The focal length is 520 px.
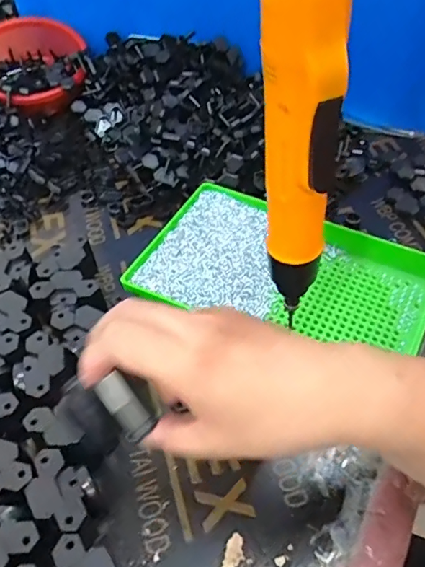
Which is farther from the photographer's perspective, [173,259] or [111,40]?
[111,40]

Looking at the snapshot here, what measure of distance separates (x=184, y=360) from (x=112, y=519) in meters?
0.18

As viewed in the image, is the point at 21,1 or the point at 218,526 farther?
the point at 21,1

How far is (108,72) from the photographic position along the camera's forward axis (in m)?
0.64

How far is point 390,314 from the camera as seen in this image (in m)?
0.45

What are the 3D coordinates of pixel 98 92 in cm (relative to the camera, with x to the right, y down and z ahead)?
(-14.0, -23.4, 63.8)

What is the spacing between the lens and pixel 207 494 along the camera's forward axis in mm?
370

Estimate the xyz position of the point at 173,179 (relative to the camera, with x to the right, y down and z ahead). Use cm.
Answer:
(-4.2, -11.3, 56.7)

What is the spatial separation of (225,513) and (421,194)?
1.246 ft

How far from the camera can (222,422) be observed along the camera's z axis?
0.26 meters

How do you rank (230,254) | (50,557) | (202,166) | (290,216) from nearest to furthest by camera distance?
1. (290,216)
2. (50,557)
3. (230,254)
4. (202,166)

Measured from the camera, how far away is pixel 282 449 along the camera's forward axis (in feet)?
0.85

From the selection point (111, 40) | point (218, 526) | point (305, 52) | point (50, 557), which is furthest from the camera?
point (111, 40)

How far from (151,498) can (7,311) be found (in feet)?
0.62

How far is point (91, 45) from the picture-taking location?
690 mm

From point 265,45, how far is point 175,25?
0.44 metres

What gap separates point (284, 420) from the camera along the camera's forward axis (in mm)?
253

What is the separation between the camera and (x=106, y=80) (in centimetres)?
64.2

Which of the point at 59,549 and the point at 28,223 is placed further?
the point at 28,223

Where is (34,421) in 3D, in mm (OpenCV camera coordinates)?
(-124, 96, 367)

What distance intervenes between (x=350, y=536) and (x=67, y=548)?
0.593 feet

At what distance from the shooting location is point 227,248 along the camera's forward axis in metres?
0.47

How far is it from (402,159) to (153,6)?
34.2 cm
